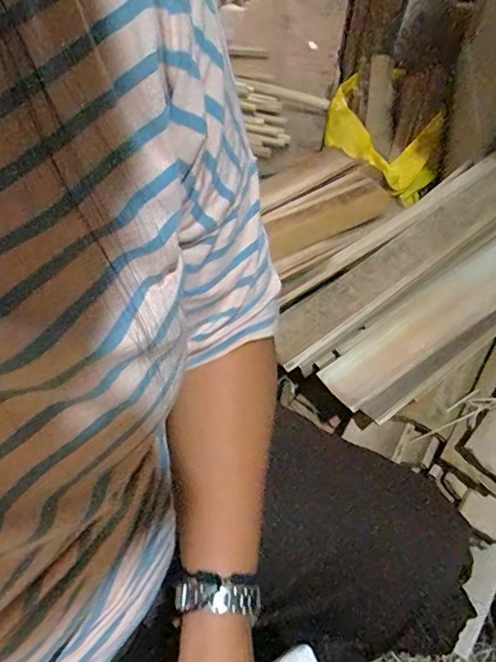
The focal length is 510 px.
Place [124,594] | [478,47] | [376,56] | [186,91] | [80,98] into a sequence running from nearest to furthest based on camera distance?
[80,98] → [186,91] → [124,594] → [478,47] → [376,56]

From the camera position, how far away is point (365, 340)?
0.590 metres

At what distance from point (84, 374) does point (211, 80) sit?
0.499ft

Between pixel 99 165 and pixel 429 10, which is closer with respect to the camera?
pixel 99 165

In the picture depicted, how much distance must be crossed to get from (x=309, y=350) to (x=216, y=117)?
0.384 meters

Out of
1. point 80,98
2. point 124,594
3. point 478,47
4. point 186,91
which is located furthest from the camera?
point 478,47

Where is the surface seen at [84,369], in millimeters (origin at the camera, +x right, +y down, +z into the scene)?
(-66, 16, 206)

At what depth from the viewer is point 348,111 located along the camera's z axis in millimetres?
1019

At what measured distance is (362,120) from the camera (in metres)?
1.045

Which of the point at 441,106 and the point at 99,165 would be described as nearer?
the point at 99,165

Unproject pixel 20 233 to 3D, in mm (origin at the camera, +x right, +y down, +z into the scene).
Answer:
(-79, -34, 176)

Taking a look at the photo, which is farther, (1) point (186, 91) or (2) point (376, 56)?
(2) point (376, 56)

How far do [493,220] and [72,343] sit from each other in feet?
1.991

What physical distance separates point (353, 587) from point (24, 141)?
0.569 meters

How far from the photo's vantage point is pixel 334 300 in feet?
2.058

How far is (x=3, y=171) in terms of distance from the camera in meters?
0.170

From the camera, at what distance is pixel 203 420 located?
336 millimetres

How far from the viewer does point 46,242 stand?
18.4 cm

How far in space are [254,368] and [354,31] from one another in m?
1.074

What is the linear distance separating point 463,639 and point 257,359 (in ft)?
1.482

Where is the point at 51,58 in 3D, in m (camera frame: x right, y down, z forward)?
(-0.069, -0.096, 0.180)

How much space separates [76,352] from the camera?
7.88 inches

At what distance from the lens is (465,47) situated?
96.1 cm
